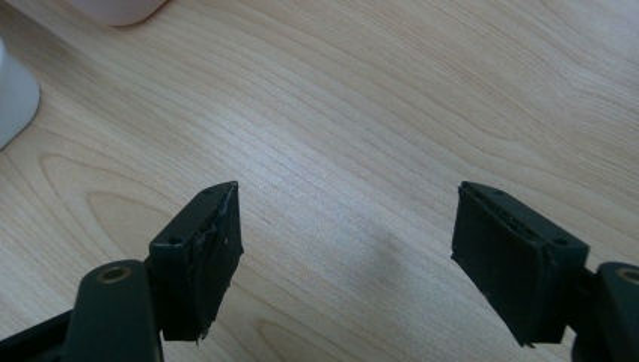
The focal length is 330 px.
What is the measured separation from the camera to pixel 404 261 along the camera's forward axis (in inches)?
5.35

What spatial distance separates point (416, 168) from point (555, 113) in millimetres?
79

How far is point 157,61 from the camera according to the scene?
0.157 m

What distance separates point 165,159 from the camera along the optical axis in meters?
0.143

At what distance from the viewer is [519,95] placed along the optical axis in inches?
6.41

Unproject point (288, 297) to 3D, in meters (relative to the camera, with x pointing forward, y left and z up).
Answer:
(0.129, 0.012, -0.046)

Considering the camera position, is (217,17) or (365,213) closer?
(365,213)

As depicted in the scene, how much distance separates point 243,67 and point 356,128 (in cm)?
6.3

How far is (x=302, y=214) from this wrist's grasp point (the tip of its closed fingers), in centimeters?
3.2

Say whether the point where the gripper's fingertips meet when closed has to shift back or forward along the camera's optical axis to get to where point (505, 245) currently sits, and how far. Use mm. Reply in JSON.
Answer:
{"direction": "back", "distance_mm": 37}

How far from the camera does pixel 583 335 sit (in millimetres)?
64

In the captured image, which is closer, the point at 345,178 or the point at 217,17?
the point at 345,178

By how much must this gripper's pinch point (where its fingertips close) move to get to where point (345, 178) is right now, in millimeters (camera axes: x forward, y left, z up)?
(33, -3, 7)

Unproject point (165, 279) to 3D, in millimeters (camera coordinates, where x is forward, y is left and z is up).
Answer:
(65, 31, -20)

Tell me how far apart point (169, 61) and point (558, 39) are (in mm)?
202

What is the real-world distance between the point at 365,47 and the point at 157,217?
0.416ft

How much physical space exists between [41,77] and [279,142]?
0.379 feet

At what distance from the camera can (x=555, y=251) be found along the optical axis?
2.49 inches

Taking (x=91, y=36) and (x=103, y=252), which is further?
(x=91, y=36)

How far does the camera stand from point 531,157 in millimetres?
153

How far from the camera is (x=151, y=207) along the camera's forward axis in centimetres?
13.7

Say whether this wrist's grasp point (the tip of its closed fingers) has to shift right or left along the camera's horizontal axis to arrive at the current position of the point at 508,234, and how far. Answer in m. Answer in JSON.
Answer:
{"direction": "right", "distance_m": 0.034}

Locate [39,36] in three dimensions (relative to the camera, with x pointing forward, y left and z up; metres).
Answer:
(0.158, 0.135, 0.069)

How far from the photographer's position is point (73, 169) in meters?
0.139

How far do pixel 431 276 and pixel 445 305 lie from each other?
0.47 inches
